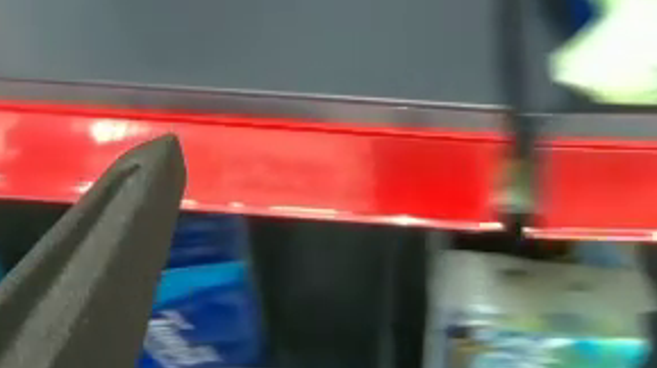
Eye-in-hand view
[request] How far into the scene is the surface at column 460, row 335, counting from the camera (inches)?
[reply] About 18.5 in.
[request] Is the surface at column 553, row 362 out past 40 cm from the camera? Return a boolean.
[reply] True
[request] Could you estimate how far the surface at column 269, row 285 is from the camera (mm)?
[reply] About 718 mm.
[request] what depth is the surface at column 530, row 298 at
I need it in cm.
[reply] About 46.3 cm.
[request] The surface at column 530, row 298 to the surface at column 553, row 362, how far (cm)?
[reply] About 5.2 cm.
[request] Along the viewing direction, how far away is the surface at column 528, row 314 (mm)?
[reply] About 459 mm.
